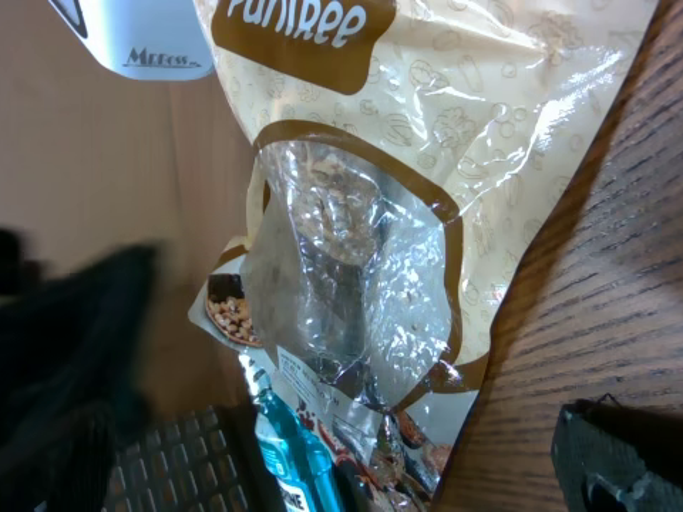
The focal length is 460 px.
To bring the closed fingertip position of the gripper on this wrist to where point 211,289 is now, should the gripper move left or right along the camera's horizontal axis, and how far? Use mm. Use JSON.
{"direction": "left", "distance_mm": 63}

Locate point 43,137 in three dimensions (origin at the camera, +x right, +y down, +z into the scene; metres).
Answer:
(-0.306, -0.122, 0.467)

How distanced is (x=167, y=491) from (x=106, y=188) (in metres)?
0.371

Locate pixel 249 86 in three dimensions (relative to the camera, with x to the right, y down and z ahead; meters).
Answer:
(-0.026, -0.047, 0.128)

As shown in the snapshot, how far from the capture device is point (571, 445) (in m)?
0.090

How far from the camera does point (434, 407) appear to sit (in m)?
0.132

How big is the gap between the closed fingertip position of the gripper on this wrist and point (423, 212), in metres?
0.049

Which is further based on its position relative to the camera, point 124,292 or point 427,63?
point 124,292

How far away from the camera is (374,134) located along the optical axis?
0.103 meters

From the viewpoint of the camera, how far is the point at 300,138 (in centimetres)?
11.8

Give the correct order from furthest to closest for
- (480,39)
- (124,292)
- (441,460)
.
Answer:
1. (124,292)
2. (441,460)
3. (480,39)

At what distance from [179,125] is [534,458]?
1.345ft

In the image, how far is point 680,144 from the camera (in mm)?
61

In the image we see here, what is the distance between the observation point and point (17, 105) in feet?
1.377

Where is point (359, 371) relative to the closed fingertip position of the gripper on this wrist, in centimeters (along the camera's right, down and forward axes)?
(0.7, 0.3, 5.3)

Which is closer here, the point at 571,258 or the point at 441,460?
the point at 571,258

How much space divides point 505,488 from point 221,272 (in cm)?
15.2

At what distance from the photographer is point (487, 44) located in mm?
80

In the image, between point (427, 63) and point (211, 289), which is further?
point (211, 289)

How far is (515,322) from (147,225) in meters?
0.690

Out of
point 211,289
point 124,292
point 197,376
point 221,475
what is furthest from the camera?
point 197,376

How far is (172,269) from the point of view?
89.3cm

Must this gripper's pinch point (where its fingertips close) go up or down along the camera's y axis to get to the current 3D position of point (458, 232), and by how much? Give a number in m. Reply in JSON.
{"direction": "up", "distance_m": 0.040}

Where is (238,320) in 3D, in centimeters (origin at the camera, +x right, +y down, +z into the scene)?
(-4.9, 3.1, 22.0)

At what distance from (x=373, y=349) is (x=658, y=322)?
0.080 m

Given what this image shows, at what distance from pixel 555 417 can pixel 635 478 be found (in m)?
0.026

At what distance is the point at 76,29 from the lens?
0.757 feet
